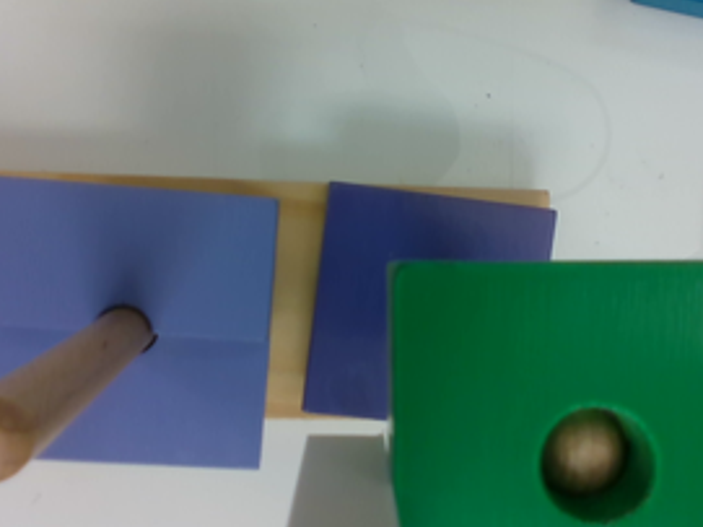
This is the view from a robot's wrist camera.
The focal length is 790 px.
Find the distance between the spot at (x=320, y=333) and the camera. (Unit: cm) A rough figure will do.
About 28 cm from the camera.
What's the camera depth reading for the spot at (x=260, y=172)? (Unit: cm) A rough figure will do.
It's about 30 cm away.
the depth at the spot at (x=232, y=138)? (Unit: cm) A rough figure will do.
I'd say 30 cm.
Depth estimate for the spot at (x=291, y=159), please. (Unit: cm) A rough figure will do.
About 30 cm from the camera.
